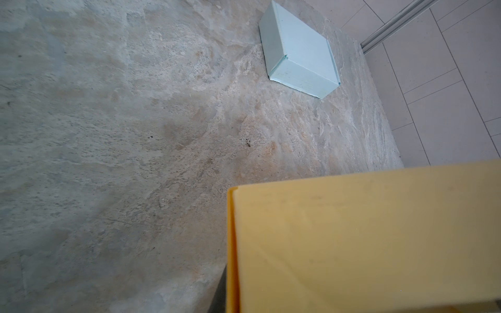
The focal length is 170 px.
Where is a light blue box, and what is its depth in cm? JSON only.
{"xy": [300, 62], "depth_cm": 27.9}
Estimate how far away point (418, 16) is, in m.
0.567
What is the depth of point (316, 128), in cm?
33.4
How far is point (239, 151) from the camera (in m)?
0.221
